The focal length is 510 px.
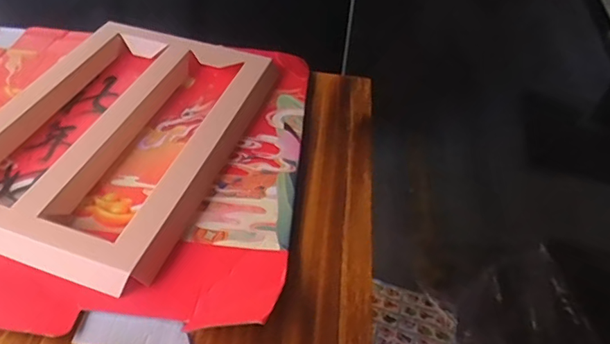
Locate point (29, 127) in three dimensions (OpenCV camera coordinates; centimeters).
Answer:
(-34.4, -5.6, 61.0)

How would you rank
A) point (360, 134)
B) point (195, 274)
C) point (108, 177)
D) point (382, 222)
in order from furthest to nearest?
point (382, 222)
point (360, 134)
point (108, 177)
point (195, 274)

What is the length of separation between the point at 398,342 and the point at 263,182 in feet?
2.866

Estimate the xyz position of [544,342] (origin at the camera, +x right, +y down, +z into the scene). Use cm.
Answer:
(58.8, 42.0, 130.1)

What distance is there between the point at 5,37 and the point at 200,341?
606 millimetres

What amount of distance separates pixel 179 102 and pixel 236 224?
0.229 m

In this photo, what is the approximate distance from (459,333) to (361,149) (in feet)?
2.490

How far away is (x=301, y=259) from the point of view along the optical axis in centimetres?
52.1

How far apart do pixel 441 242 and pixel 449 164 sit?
1.411ft

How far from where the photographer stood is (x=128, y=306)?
0.452m

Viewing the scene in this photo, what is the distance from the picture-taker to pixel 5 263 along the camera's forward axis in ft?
1.537

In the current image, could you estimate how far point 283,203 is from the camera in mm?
557

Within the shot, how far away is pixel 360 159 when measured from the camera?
0.637 meters

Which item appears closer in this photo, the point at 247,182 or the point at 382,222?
the point at 247,182

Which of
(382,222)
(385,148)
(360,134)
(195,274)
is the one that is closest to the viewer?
(195,274)

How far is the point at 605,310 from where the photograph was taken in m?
1.327

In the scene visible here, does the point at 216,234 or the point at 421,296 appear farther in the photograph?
the point at 421,296

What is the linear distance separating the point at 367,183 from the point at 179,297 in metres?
0.259

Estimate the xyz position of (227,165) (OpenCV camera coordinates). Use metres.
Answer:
(-0.091, -0.008, 0.592)

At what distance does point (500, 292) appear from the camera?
4.546 feet

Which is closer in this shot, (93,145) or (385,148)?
(93,145)

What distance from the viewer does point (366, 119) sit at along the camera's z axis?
0.708 metres

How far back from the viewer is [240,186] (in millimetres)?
573
